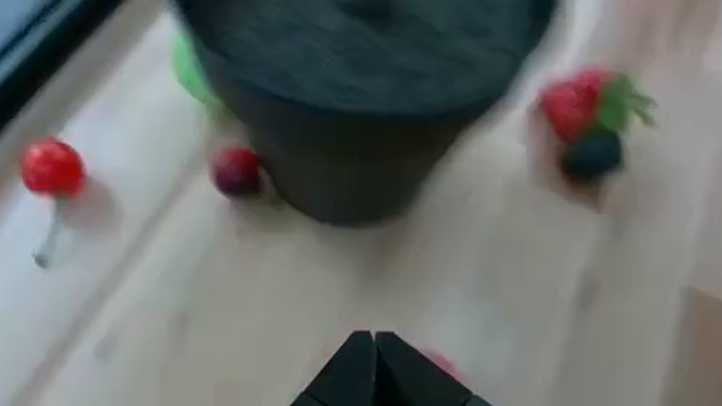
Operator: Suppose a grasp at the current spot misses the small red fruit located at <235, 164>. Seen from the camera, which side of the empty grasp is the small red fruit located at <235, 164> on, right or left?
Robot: left
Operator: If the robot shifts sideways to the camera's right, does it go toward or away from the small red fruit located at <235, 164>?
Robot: away from
